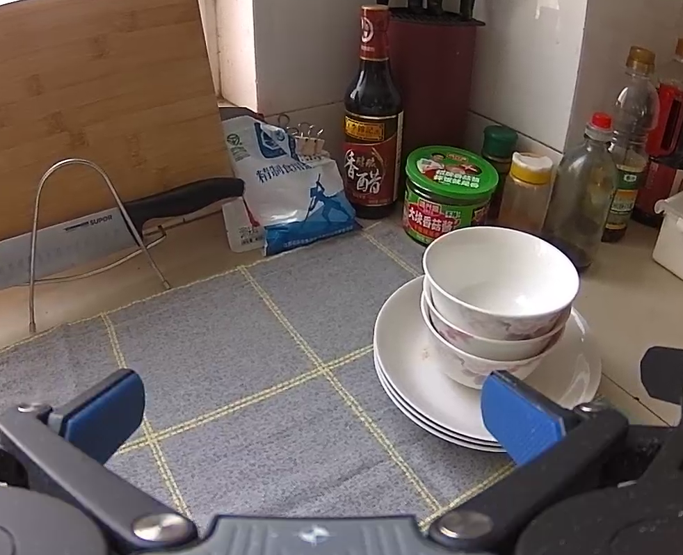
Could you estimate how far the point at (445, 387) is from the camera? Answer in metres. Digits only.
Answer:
0.384
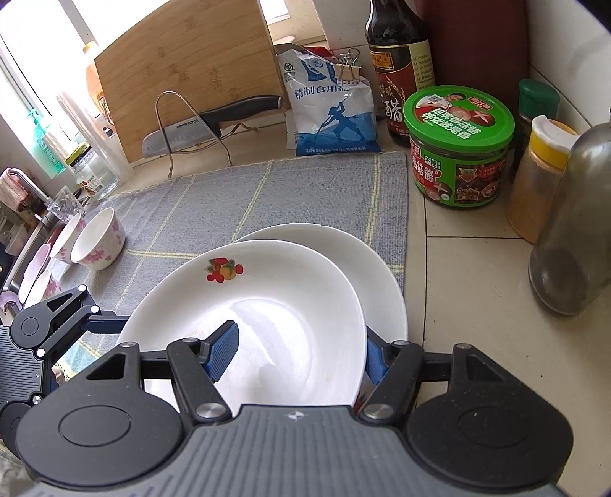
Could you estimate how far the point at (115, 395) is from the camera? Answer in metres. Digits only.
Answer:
0.054
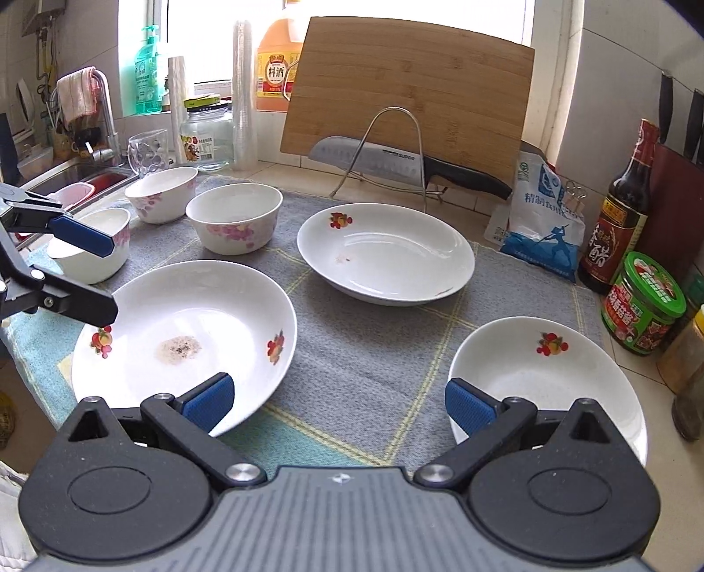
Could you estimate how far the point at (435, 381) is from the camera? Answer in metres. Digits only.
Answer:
0.238
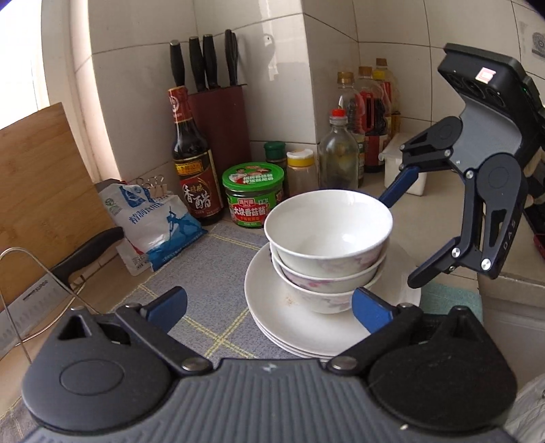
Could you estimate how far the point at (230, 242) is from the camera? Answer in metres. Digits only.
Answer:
0.397
